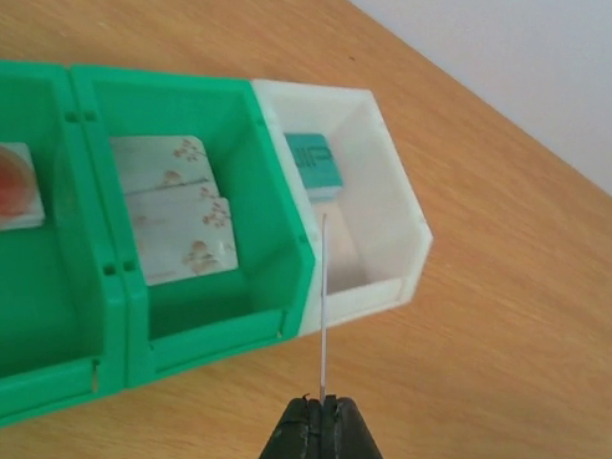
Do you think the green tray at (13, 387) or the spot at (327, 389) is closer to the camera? green tray at (13, 387)
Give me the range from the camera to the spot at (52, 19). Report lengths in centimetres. 38
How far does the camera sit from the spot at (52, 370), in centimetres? 24
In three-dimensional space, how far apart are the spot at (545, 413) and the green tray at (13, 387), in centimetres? 49
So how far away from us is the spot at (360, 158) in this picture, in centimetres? 43
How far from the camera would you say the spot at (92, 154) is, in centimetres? 26
